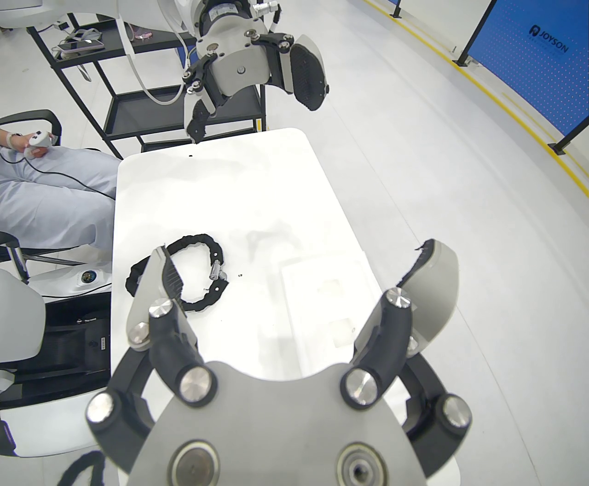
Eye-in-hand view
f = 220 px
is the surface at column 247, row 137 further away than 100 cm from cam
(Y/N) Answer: N
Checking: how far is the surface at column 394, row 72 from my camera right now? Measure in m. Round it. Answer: About 2.10 m from the camera.
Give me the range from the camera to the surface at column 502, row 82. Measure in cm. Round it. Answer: That's 197 cm.
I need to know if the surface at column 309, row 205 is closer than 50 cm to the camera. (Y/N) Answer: N
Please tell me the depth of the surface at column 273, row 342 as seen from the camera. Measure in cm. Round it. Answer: Maybe 46 cm.
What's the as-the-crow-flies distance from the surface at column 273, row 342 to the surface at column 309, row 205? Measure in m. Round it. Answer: About 0.36 m.
